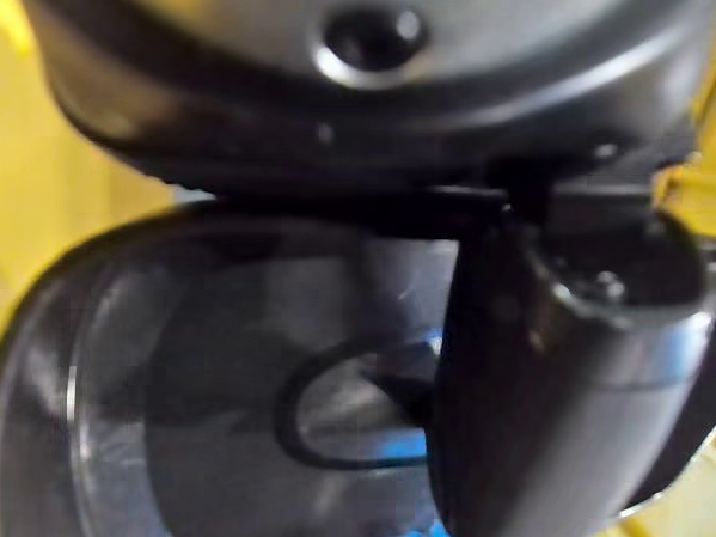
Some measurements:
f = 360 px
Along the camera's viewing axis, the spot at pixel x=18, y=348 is 0.075 meters out.
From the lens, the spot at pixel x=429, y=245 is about 0.082 meters away.
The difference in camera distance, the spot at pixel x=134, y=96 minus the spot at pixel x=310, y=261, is -0.034 meters.
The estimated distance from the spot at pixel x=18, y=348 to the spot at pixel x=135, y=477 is 0.053 meters.
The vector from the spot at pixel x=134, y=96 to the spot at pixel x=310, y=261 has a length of 0.044 meters.
